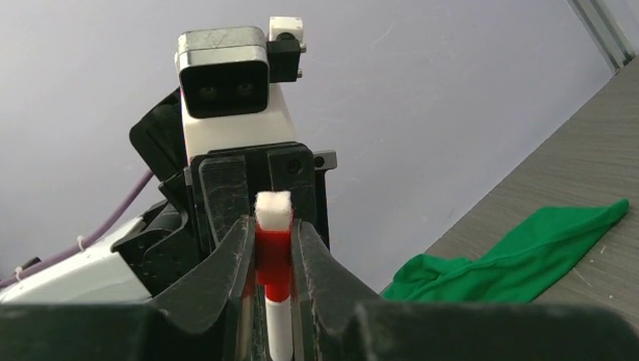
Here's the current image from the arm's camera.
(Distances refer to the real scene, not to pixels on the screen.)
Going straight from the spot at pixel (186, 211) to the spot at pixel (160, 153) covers 4.5 centimeters.
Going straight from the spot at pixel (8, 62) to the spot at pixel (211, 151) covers 55.9 centimeters.
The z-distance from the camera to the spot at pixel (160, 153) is 30.7 centimeters.
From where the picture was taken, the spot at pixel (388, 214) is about 77.6 centimeters away.
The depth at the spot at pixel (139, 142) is 30.9 centimeters.
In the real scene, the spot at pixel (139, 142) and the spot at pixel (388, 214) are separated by 53.3 centimeters, point to point.
